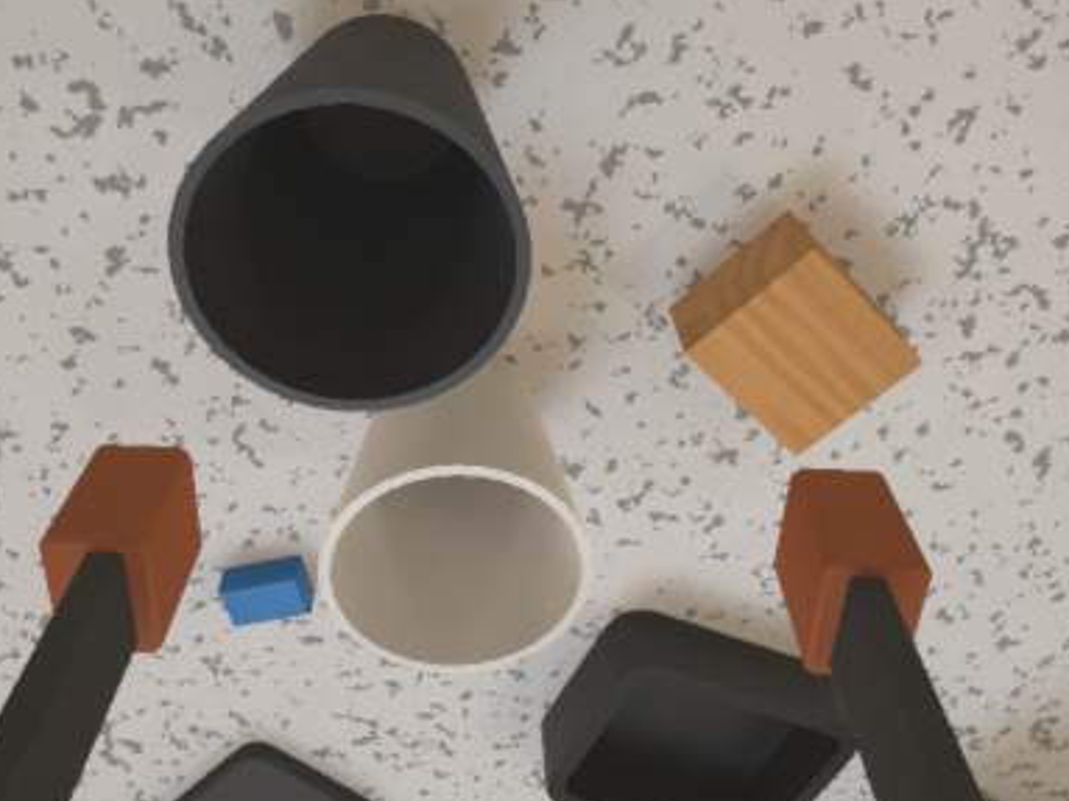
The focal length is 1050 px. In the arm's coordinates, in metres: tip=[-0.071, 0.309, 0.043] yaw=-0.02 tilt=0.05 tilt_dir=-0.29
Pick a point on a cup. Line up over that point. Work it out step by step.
Cup: at (355, 227)
Spot straight below the gripper: (474, 126)
Gap right in the picture ≈ -0.030 m
Gap up in the picture ≈ -0.036 m
Picture right, in the arm's axes = (cos(yaw), sin(yaw)) = (cos(-0.02), sin(-0.02)) = (1.000, -0.020)
Picture up, in the arm's axes = (-sin(yaw), cos(yaw)) = (0.020, 1.000)
Move = gap right * picture right + gap up * picture up = -0.030 * (1.000, -0.020) + (-0.036) * (0.020, 1.000) = (-0.031, -0.035) m
Goal = tip + move = (-0.071, 0.309) + (-0.031, -0.035) = (-0.102, 0.274) m
Distance to move = sqrt((-0.031)^2 + (-0.035)^2) = 0.047 m
Lined up already (within 0.02 m)? 0.047 >= 0.02, so no
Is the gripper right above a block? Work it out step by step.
Block: at (791, 336)
Spot straight below the gripper: (474, 126)
Gap right in the picture ≈ 0.095 m
Gap up in the picture ≈ -0.071 m
Picture right, in the arm's axes = (cos(yaw), sin(yaw)) = (cos(-0.02), sin(-0.02)) = (1.000, -0.020)
Picture up, in the arm's axes = (-sin(yaw), cos(yaw)) = (0.020, 1.000)
Move = gap right * picture right + gap up * picture up = 0.095 * (1.000, -0.020) + (-0.071) * (0.020, 1.000) = (0.094, -0.073) m
Goal = tip + move = (-0.071, 0.309) + (0.094, -0.073) = (0.023, 0.236) m
Distance to move = sqrt(0.094^2 + (-0.073)^2) = 0.119 m
Lined up (within 0.02 m)? 0.119 >= 0.02, so no
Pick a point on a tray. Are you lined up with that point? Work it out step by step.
Tray: at (690, 735)
Spot straight below the gripper: (474, 126)
Gap right in the picture ≈ 0.093 m
Gap up in the picture ≈ -0.272 m
Picture right, in the arm's axes = (cos(yaw), sin(yaw)) = (cos(-0.02), sin(-0.02)) = (1.000, -0.020)
Picture up, in the arm's axes = (-sin(yaw), cos(yaw)) = (0.020, 1.000)
Move = gap right * picture right + gap up * picture up = 0.093 * (1.000, -0.020) + (-0.272) * (0.020, 1.000) = (0.088, -0.274) m
Goal = tip + move = (-0.071, 0.309) + (0.088, -0.274) = (0.017, 0.035) m
Distance to move = sqrt(0.088^2 + (-0.274)^2) = 0.288 m
Lined up (within 0.02 m)? 0.288 >= 0.02, so no
